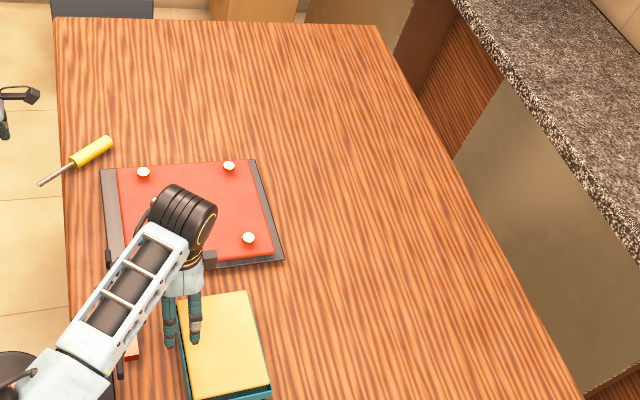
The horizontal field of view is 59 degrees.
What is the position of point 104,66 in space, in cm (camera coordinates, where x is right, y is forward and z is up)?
(-50.2, 131.1, 31.1)

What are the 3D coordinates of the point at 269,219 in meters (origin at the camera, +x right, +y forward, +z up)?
(-0.102, 1.136, -0.039)

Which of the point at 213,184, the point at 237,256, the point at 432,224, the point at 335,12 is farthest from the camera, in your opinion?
the point at 335,12

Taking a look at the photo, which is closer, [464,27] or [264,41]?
[264,41]

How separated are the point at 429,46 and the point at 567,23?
1.531 feet

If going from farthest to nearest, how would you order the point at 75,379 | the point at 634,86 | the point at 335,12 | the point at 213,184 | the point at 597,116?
the point at 335,12 → the point at 634,86 → the point at 597,116 → the point at 213,184 → the point at 75,379

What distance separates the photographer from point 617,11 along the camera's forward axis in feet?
6.430

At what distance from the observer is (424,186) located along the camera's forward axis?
1326mm

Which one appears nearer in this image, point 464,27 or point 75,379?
point 75,379

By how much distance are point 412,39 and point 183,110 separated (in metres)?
1.042

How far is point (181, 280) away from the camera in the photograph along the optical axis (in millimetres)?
768

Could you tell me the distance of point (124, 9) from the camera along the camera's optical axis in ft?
6.917

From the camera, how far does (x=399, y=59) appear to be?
2.079m

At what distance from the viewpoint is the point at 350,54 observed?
1577mm

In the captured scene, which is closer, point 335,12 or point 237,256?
point 237,256

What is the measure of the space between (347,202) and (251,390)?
18.63 inches

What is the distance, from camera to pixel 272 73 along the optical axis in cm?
144.4

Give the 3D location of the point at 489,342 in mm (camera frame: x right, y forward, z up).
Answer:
(333, 1103, -280)

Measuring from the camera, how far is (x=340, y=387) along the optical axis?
3.190ft

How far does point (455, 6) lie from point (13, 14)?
1.996 metres

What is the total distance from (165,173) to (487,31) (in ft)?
3.736

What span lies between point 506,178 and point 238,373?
114.0 centimetres

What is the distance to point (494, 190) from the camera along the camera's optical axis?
1781 mm
